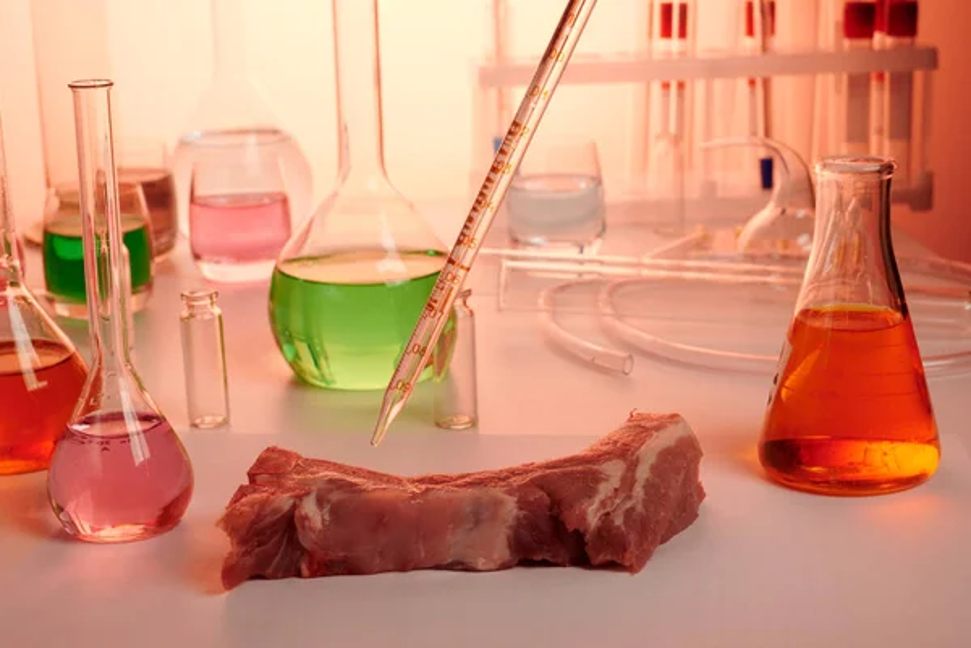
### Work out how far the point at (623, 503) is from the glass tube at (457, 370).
Around 17.7 cm, point to point.

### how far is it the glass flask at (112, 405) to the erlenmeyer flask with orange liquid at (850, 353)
Roughly 29.5 cm.

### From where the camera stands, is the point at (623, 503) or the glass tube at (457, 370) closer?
The nearer one is the point at (623, 503).

